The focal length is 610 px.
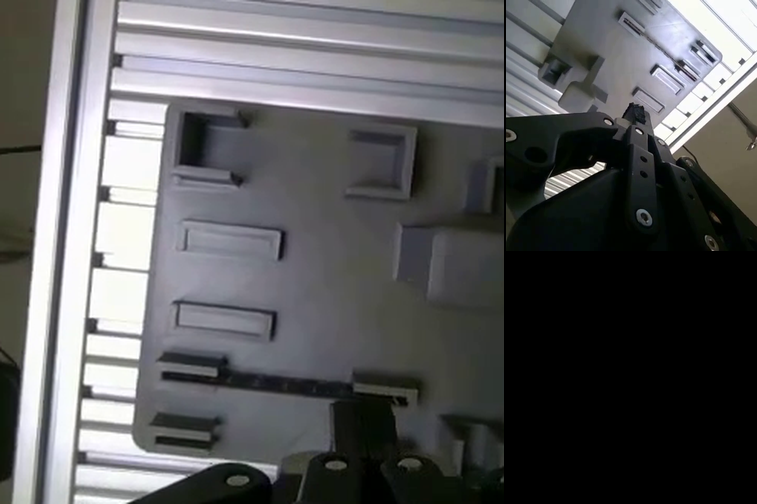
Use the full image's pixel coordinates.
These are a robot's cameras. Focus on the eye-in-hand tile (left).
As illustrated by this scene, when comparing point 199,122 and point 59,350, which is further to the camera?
point 59,350

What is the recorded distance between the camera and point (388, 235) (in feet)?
1.122

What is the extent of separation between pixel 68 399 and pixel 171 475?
0.077m

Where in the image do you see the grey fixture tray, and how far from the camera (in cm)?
(311, 194), 34.6 cm

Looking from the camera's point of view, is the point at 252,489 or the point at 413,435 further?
the point at 413,435

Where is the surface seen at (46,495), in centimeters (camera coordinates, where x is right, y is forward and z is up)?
(-12.3, 37.9, -14.7)

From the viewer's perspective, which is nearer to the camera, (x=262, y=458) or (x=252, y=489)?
(x=252, y=489)

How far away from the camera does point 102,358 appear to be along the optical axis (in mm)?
371

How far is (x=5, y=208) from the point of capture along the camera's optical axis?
120.6 centimetres

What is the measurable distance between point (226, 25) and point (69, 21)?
3.66 inches

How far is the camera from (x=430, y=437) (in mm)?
342

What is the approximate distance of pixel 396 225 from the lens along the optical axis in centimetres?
34.2

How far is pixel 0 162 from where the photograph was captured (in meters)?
1.202

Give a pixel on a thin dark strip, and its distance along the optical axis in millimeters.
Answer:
[280,379], 351 millimeters

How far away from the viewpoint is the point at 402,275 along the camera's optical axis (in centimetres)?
33.4

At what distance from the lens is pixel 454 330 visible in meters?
0.342

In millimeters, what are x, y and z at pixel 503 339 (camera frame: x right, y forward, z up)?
(147, 341, -51)

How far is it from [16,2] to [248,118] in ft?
3.369

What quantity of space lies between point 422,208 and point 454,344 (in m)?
0.081
